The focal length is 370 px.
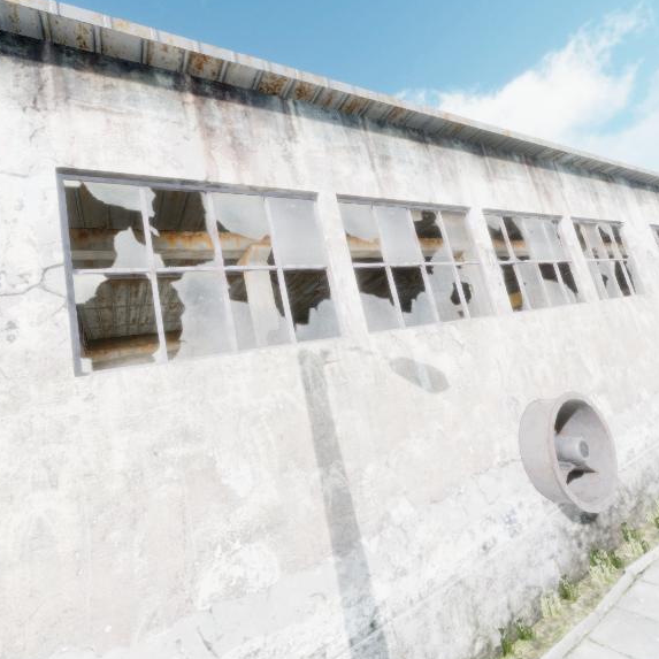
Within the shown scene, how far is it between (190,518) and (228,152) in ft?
17.0

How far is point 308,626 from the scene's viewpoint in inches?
185

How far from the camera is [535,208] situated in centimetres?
989

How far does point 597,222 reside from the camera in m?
11.9

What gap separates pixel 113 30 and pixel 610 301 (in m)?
12.9

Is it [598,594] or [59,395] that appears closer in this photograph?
[59,395]

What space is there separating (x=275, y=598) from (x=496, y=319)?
6471 millimetres

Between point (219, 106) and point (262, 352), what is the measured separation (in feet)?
13.3

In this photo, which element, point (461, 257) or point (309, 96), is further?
point (461, 257)

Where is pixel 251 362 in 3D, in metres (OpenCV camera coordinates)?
(-1.09, 0.45, 5.13)

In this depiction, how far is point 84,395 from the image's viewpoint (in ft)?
13.6

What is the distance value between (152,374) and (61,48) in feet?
15.0

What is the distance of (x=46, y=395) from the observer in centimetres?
398

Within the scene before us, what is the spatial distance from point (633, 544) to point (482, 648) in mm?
4762

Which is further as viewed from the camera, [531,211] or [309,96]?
[531,211]

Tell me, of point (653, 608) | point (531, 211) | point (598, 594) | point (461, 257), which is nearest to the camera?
point (653, 608)

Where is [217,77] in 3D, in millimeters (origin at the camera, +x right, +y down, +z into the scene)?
(-1813, -4102, 5893)

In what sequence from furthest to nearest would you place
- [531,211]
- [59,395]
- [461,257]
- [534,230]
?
1. [534,230]
2. [461,257]
3. [531,211]
4. [59,395]

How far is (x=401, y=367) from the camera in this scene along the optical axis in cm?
638

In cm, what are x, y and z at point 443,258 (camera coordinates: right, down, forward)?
(617, -390, 1981)

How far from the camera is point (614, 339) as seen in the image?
1022 centimetres

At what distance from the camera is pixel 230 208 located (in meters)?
10.1

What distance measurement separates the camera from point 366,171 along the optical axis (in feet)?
23.3
